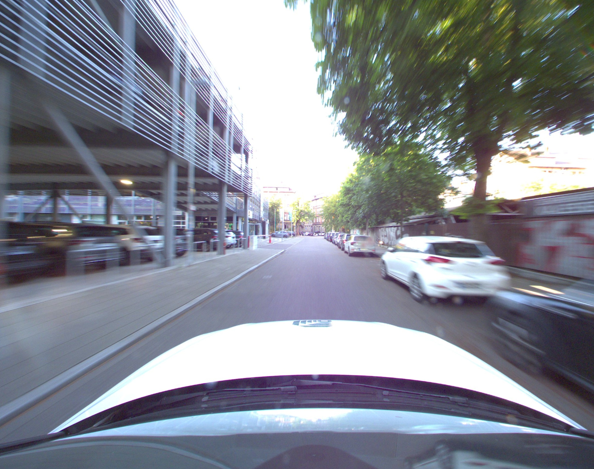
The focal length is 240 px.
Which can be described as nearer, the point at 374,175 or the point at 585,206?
the point at 585,206

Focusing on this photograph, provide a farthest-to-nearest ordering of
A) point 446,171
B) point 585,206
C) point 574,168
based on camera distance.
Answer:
point 574,168 → point 446,171 → point 585,206

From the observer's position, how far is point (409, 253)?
586cm

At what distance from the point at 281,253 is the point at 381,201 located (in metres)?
8.02

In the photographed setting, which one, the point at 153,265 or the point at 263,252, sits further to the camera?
the point at 263,252

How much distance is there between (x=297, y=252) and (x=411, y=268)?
500 inches

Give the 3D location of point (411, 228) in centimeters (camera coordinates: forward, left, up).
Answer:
(1652, -816, 40)

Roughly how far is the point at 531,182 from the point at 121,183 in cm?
6332

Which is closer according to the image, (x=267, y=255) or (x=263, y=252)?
(x=267, y=255)

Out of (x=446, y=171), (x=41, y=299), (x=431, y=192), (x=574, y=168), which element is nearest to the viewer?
(x=41, y=299)

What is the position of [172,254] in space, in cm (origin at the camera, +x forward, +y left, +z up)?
(961, 484, -77)

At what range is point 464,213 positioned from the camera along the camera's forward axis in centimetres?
920

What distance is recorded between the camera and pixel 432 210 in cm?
1551

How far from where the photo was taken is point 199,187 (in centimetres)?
2013

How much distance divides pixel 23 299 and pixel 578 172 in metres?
79.3

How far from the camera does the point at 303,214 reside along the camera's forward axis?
7384cm

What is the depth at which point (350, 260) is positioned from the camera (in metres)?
12.8

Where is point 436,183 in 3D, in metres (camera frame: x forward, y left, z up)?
(14.39, -8.72, 3.13)

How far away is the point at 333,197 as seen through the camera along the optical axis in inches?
1895

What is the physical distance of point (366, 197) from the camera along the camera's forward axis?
1587 centimetres

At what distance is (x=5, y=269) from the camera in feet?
14.7

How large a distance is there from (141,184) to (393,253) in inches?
839

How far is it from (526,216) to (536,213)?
0.40 m
